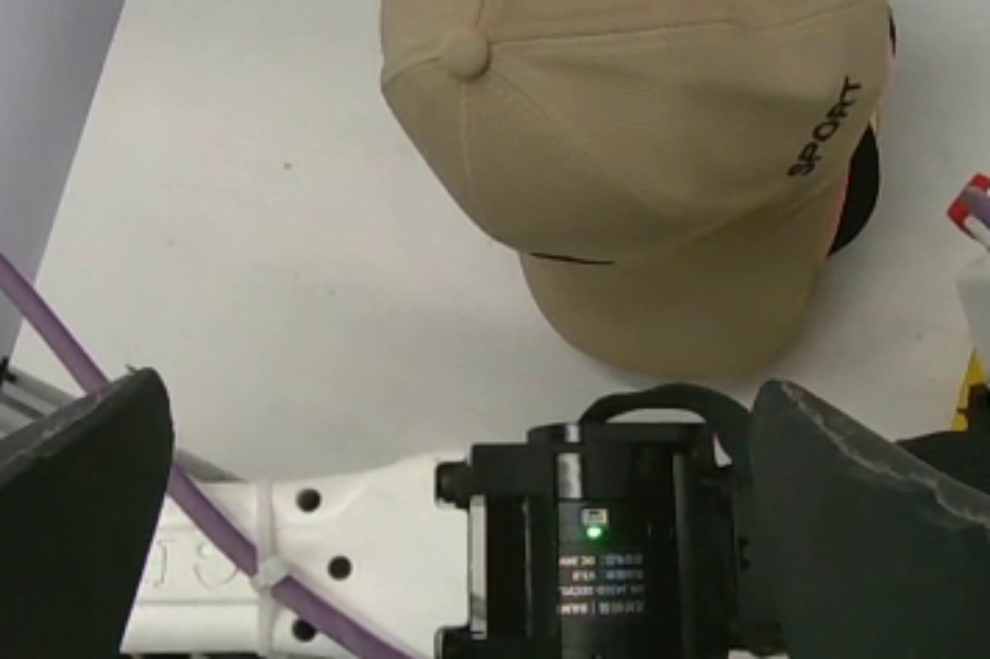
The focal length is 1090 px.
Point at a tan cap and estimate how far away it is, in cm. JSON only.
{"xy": [635, 43], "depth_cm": 34.2}
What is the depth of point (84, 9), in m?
0.940
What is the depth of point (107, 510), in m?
0.127
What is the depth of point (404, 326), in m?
0.665
